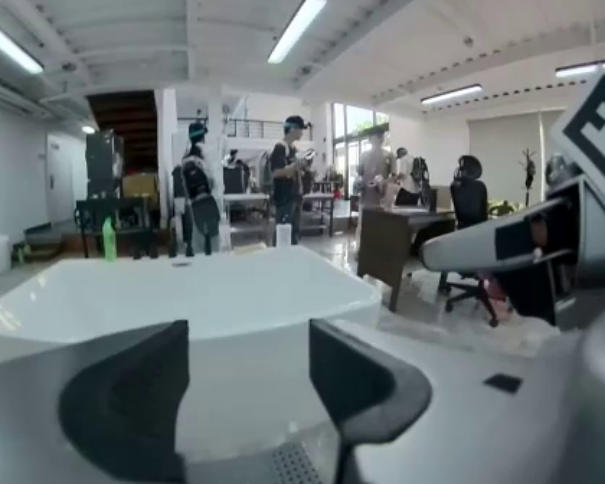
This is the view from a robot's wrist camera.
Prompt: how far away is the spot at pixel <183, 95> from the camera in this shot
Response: 2.97m

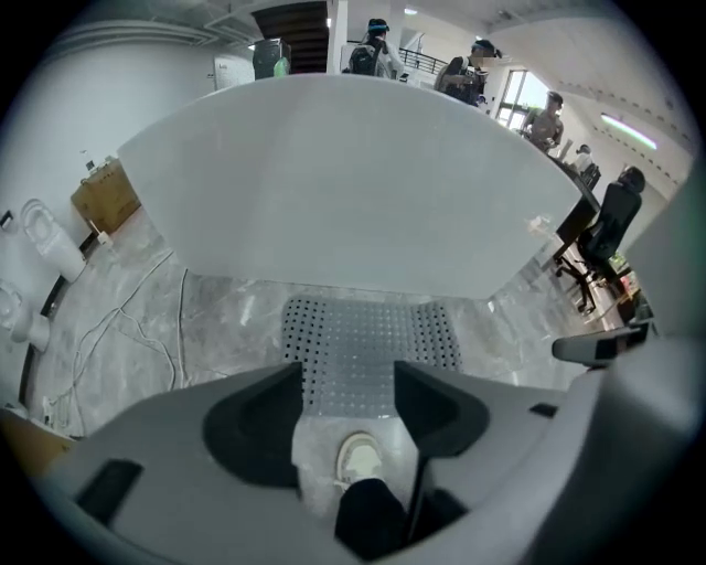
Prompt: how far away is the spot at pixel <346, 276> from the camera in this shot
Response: 0.56m

